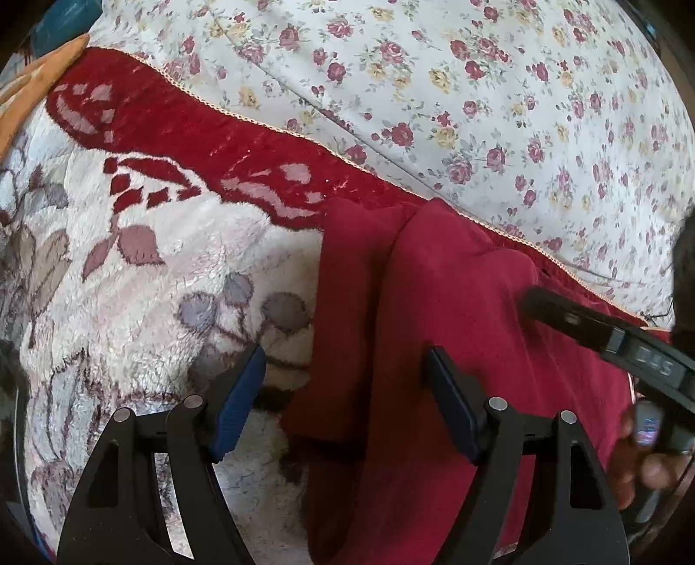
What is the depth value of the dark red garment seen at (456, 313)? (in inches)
5.4in or so.

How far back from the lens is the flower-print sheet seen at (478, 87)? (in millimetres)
Approximately 200mm.

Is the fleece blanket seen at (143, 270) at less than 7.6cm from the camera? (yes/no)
no

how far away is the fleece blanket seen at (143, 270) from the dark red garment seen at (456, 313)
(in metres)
About 0.188m apart.

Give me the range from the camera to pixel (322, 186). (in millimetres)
Roughly 220mm from the viewpoint.

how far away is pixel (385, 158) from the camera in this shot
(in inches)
Roughly 10.3in.

